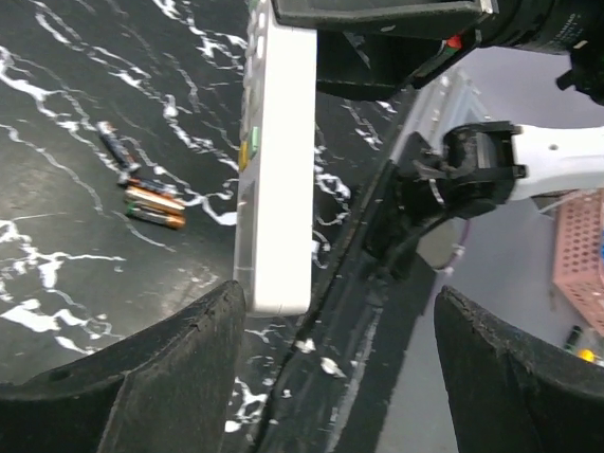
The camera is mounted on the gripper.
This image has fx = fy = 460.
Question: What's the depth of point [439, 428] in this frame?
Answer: Approx. 49.0 centimeters.

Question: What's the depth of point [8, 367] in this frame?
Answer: Approx. 29.4 centimeters.

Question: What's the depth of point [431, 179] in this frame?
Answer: Approx. 48.0 centimeters.

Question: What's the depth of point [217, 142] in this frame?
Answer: Approx. 42.2 centimeters.

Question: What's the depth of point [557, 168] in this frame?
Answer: Approx. 41.7 centimeters.

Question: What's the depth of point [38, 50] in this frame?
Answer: Approx. 35.5 centimeters.

